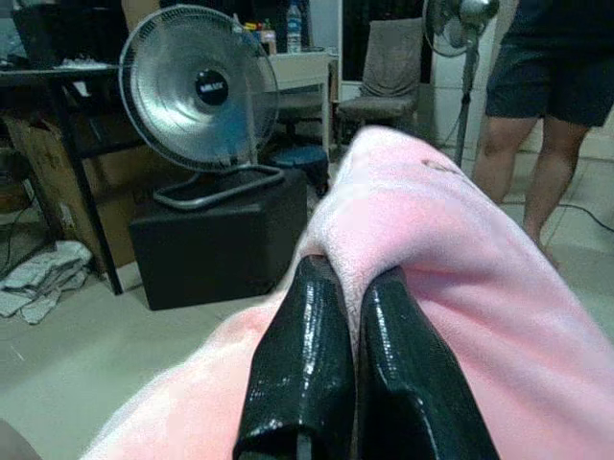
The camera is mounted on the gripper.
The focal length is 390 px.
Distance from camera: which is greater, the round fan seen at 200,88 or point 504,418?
round fan seen at 200,88

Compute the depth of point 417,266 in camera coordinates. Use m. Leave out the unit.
0.094

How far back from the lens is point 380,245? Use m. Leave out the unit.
0.084

